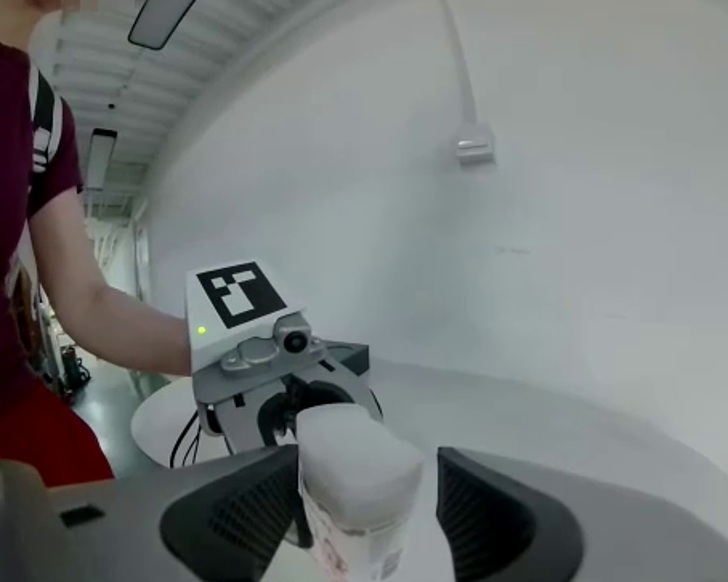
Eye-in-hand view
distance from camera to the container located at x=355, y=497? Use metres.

Maybe 0.073 m.

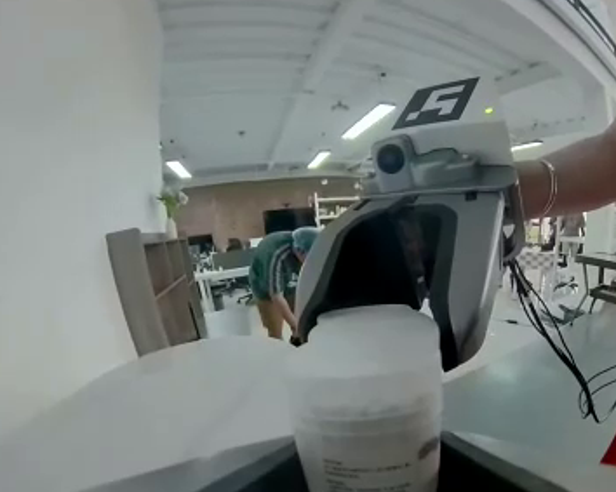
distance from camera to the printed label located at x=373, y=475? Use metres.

Maybe 0.050 m.

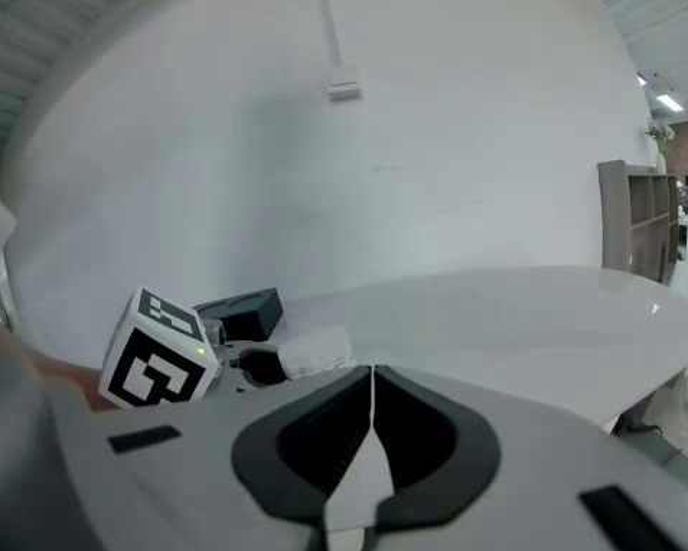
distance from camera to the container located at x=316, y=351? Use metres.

Maybe 0.214 m.

